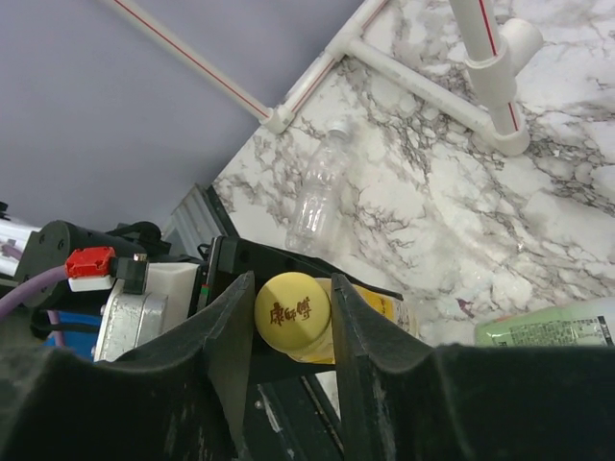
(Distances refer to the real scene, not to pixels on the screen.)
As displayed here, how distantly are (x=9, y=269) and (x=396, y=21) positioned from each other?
2.083 ft

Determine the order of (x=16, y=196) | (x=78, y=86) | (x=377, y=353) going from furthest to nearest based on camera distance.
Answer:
(x=16, y=196)
(x=78, y=86)
(x=377, y=353)

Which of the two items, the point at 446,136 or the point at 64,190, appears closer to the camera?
the point at 446,136

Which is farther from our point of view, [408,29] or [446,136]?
[408,29]

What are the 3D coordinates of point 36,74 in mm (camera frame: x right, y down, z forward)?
(-406, -236, 552)

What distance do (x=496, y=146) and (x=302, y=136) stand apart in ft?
1.105

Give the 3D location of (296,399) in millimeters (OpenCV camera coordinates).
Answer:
(-19, 228, 516)

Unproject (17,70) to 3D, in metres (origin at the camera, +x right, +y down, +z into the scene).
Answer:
(-0.424, -0.236, 0.539)

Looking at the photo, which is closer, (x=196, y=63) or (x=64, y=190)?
(x=196, y=63)

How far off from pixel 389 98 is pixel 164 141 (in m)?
0.427

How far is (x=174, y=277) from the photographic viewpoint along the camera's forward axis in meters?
0.209

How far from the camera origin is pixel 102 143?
66.4 centimetres

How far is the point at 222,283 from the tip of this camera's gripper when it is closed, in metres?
0.092

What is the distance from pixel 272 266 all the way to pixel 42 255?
0.480 feet

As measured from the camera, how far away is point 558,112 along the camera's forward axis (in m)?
0.429

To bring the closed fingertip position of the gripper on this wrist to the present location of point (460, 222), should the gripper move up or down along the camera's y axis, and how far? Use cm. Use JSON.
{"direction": "up", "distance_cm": 3.3}

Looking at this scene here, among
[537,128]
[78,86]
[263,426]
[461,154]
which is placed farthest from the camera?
[78,86]

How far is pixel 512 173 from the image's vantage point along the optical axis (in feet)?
1.438

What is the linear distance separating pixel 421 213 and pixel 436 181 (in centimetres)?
4.8

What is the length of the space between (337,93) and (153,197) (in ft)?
1.425

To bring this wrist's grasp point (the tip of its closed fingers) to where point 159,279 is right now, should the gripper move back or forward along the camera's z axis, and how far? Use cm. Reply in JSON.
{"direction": "forward", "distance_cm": 5.4}

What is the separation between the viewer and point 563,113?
425 mm

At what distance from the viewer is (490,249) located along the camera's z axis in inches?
16.82

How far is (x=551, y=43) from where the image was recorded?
45.8cm

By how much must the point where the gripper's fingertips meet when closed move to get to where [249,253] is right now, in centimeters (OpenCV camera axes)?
(-3.1, -0.7, 8.0)

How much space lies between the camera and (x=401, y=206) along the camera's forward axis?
513mm

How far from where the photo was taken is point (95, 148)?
663 millimetres
